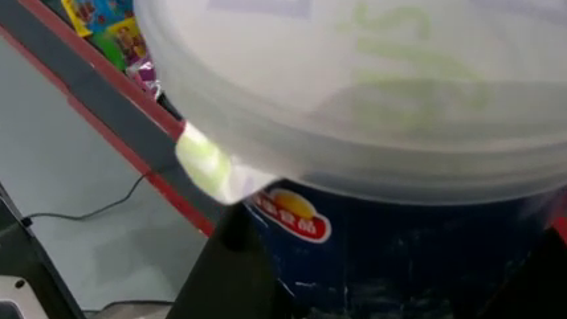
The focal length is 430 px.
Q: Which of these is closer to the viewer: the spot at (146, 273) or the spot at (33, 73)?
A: It's the spot at (146, 273).
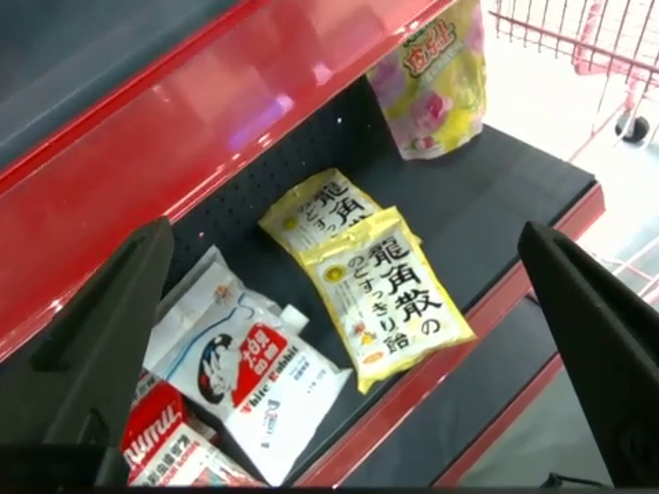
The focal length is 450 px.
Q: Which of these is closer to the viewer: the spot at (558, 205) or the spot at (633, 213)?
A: It's the spot at (558, 205).
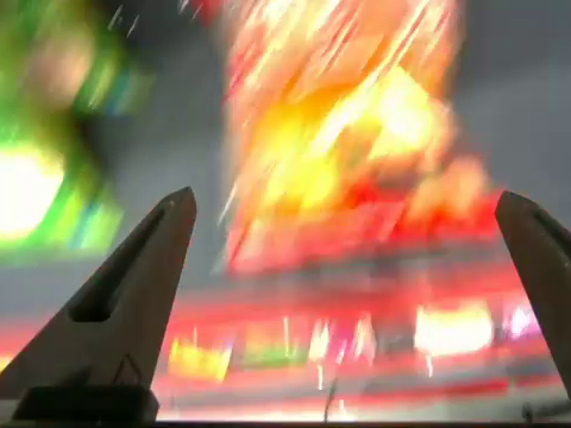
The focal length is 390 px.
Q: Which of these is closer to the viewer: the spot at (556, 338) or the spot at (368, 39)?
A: It's the spot at (556, 338).
